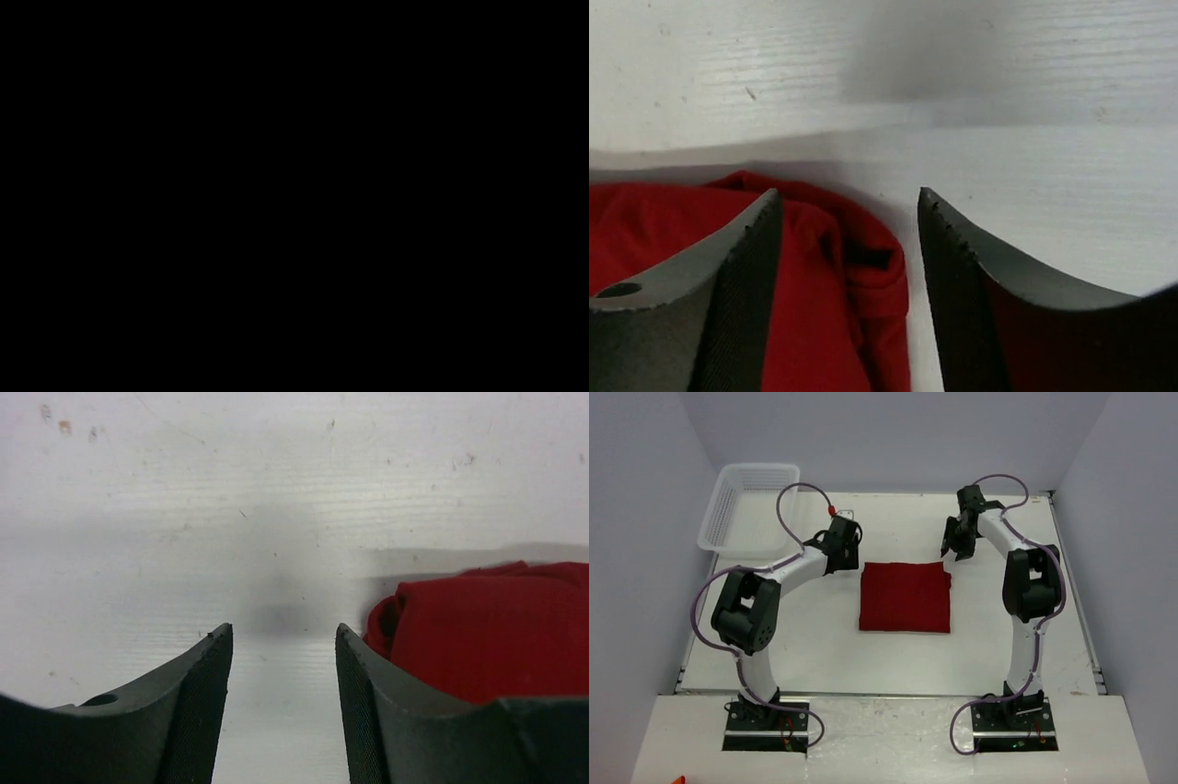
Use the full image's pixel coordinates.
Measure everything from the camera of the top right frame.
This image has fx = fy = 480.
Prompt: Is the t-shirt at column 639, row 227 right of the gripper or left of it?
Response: Left.

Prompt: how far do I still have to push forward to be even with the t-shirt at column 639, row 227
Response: 8 mm.

